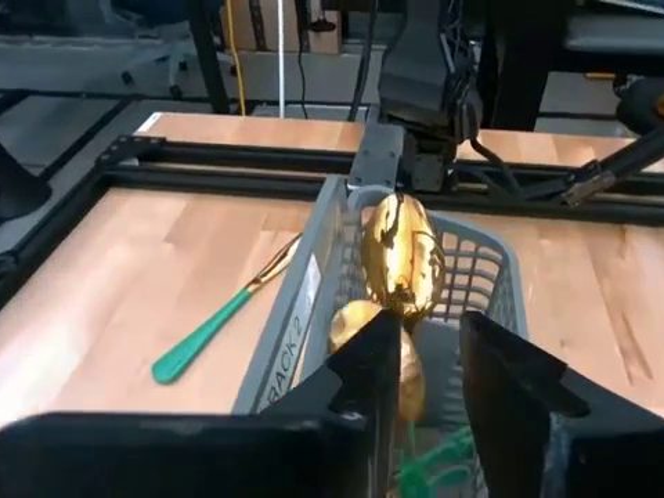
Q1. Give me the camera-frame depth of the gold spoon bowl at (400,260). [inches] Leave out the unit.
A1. 8

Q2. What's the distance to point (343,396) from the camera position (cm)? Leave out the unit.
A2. 6

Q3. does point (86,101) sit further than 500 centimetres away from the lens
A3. No

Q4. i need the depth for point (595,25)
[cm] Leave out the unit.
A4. 68

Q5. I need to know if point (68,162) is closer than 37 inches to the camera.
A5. No

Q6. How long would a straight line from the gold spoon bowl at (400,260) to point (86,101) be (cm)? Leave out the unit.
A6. 296

